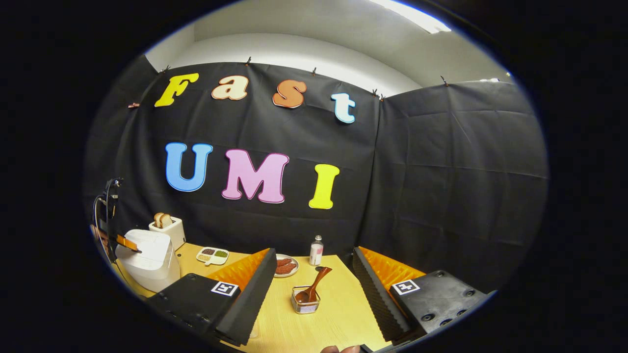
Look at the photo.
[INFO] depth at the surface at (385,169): 101.3 centimetres
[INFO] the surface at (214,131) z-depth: 70.4 centimetres
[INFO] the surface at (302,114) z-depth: 89.2 centimetres
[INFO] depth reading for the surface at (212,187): 73.6 centimetres
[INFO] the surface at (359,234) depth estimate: 108.0 centimetres
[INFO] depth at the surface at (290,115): 86.6 centimetres
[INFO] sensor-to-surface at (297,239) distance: 92.4 centimetres
